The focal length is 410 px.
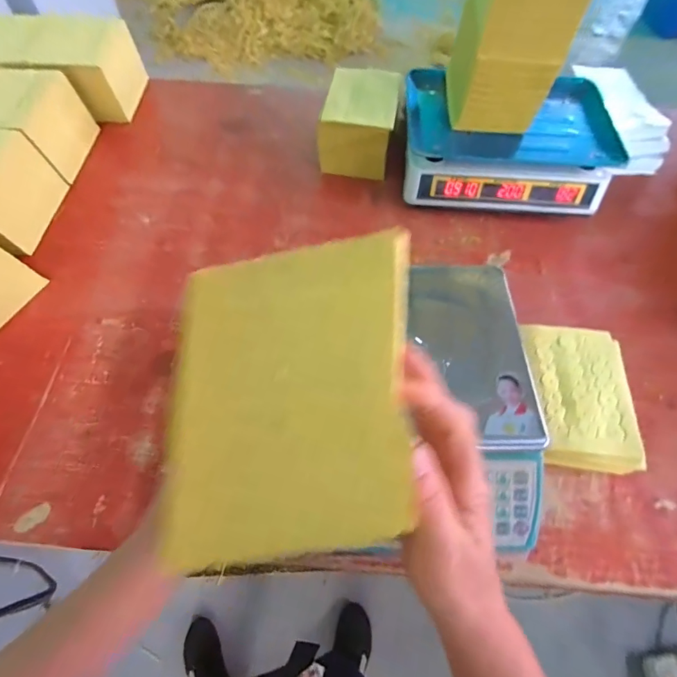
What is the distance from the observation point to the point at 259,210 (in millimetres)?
716

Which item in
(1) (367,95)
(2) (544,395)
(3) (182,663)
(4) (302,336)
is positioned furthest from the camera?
(3) (182,663)

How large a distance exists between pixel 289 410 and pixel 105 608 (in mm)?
182

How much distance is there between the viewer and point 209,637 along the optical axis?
109.1cm

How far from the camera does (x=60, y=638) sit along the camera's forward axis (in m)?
0.247

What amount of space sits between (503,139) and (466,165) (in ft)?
0.273

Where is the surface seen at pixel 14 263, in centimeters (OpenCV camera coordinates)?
(-45.3, -10.4, 56.9)

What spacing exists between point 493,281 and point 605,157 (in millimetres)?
333

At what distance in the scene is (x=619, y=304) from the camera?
0.602 meters

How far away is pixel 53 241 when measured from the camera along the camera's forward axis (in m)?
0.652

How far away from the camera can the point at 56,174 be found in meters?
0.692

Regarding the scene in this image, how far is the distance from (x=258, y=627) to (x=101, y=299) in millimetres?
1000

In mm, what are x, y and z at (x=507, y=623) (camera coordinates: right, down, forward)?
(100, 169, 242)

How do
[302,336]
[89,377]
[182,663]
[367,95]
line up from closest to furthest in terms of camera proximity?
[302,336]
[89,377]
[367,95]
[182,663]

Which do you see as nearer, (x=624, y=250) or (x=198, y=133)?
(x=624, y=250)

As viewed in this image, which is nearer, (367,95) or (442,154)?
(442,154)

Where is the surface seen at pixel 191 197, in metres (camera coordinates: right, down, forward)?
(-0.258, -0.247, 0.710)

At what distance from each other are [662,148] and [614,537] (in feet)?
2.197

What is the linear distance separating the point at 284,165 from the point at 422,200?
0.273 meters

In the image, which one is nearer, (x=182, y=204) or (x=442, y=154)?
(x=442, y=154)

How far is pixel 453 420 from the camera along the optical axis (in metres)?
0.233

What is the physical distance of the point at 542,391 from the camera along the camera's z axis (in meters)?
0.469

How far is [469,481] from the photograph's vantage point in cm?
23.0
